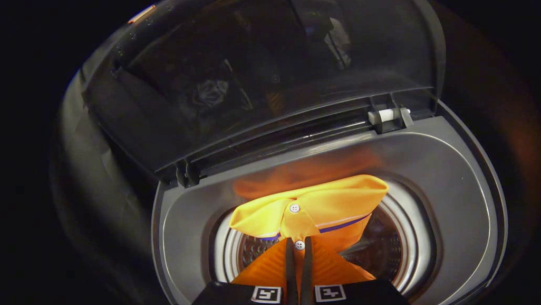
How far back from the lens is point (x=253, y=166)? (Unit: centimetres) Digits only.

16.9

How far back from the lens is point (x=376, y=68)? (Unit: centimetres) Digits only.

11.2

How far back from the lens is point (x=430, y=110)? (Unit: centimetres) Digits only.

12.2

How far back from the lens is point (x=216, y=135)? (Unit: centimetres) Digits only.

17.6

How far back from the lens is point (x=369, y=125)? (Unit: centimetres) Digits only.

13.9

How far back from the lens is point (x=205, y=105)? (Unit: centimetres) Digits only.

15.8

